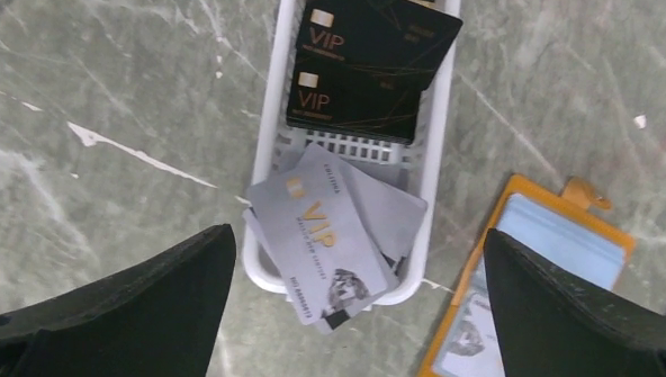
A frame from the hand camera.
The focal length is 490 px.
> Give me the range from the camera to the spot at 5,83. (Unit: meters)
Depth: 0.324 m.
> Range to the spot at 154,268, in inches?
4.3 in from the camera.
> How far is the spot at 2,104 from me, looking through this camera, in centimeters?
Depth: 32.3 cm.
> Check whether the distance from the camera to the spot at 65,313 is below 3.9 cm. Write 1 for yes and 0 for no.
0
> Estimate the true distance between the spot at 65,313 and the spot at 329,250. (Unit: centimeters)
The distance is about 20.4 cm.
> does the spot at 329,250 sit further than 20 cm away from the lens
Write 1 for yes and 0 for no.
1
